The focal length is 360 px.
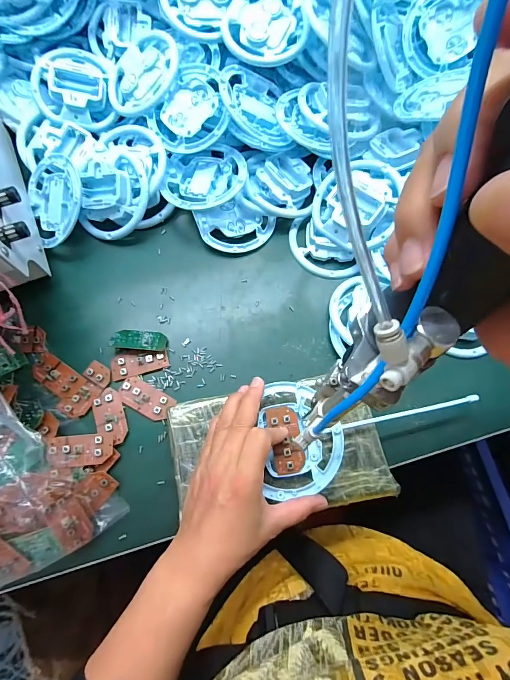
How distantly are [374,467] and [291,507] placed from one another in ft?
0.31

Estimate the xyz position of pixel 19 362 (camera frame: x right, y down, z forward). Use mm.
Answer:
(-255, 24, 387)

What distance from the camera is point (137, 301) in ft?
1.36

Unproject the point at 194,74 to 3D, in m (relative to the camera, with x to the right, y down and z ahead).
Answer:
(-0.072, -0.315, 0.423)

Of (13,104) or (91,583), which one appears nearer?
(13,104)

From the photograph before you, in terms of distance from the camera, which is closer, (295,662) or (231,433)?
(295,662)

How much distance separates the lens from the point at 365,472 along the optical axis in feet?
1.13

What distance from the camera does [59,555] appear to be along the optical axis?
0.33 meters

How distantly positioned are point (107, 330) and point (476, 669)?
39.7cm

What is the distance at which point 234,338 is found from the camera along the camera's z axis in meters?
0.40

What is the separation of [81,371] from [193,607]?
0.25 m

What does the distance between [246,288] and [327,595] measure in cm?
30.8

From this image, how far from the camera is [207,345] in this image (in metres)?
0.40

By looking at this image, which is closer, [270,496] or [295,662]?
[295,662]

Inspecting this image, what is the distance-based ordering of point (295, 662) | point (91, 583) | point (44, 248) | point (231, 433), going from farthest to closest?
point (91, 583) → point (44, 248) → point (231, 433) → point (295, 662)

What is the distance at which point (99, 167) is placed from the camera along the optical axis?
40.6 centimetres

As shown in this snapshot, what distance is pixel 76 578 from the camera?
0.55 meters

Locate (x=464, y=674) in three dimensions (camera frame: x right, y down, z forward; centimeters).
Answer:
(10.1, 16.1, 17.2)

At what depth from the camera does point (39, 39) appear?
457mm

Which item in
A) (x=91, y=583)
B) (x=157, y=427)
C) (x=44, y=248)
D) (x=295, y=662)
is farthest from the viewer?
(x=91, y=583)

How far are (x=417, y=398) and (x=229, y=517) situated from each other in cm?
23.9

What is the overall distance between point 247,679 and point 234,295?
33.0 centimetres

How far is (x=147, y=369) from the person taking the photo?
387 millimetres
